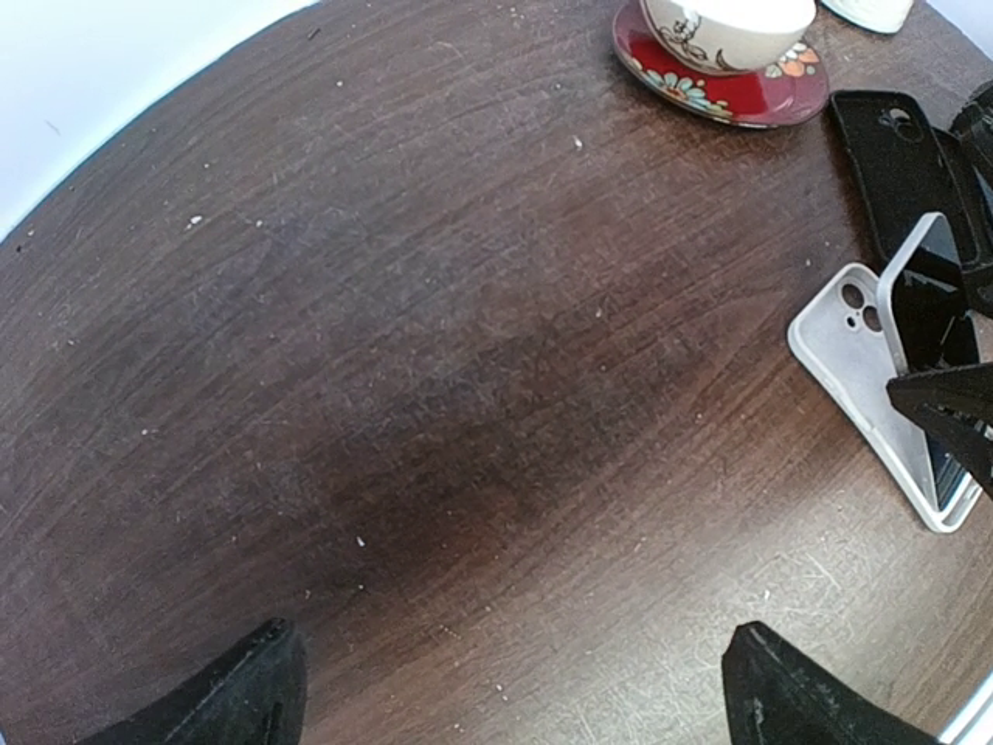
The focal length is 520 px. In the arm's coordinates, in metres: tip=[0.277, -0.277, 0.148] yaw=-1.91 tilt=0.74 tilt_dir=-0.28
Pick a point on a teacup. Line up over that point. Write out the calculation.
Teacup: pixel (719, 38)
Where the gripper would land: (530, 598)
Offset right in the picture ≈ 0.113 m
Offset up in the picture ≈ 0.286 m
Picture right, in the arm's axes = (cos(yaw), sin(yaw)) = (cos(-1.91), sin(-1.91)) = (-0.333, -0.943)
Picture up, in the arm's axes = (-sin(yaw), cos(yaw)) = (0.943, -0.333)
Move = offset right × picture right + offset up × picture up = 0.113 × (-0.333, -0.943) + 0.286 × (0.943, -0.333) = (0.232, -0.202) m
Goal = tip + move = (0.277, -0.277) + (0.232, -0.202) = (0.509, -0.479) m
Length of the move = √(0.232² + (-0.202)²) = 0.308 m
Lined up before moving (within 0.02 m)? 0.308 ≥ 0.02, so no
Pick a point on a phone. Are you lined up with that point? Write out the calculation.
Phone: pixel (925, 317)
Where the gripper would land: (530, 598)
Offset right in the picture ≈ 0.181 m
Offset up in the picture ≈ 0.109 m
Picture right, in the arm's axes = (cos(yaw), sin(yaw)) = (cos(-1.91), sin(-1.91)) = (-0.333, -0.943)
Picture up, in the arm's axes = (-sin(yaw), cos(yaw)) = (0.943, -0.333)
Move = offset right × picture right + offset up × picture up = 0.181 × (-0.333, -0.943) + 0.109 × (0.943, -0.333) = (0.043, -0.207) m
Goal = tip + move = (0.277, -0.277) + (0.043, -0.207) = (0.320, -0.484) m
Length of the move = √(0.043² + (-0.207)²) = 0.211 m
Lined up (within 0.02 m)? 0.211 ≥ 0.02, so no
